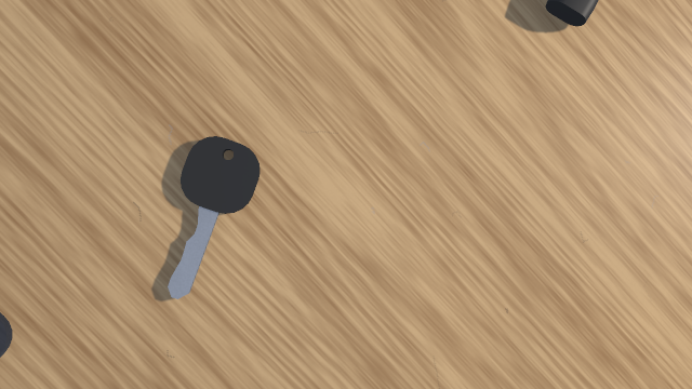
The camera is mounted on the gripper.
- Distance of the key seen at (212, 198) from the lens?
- 6.9 inches
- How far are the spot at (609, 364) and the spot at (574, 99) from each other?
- 4.1 inches
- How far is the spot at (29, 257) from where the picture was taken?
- 6.8 inches
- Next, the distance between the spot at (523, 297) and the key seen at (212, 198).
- 4.8 inches
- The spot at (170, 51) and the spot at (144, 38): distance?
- 0.4 inches
